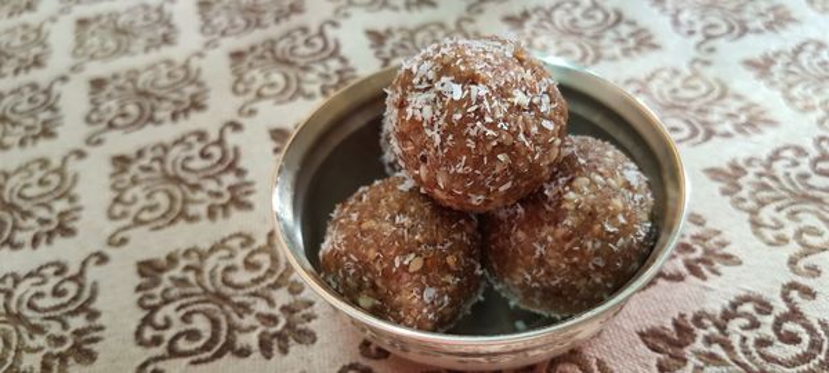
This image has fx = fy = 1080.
Compared to 7.1 centimeters, is the stainless steel bowl rim located at (520, 335) wider? Answer in JSON.
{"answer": true}
How wide does the dessert ball located at (475, 122) measure? Give it in cm. Round it. Answer in JSON.
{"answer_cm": 4}
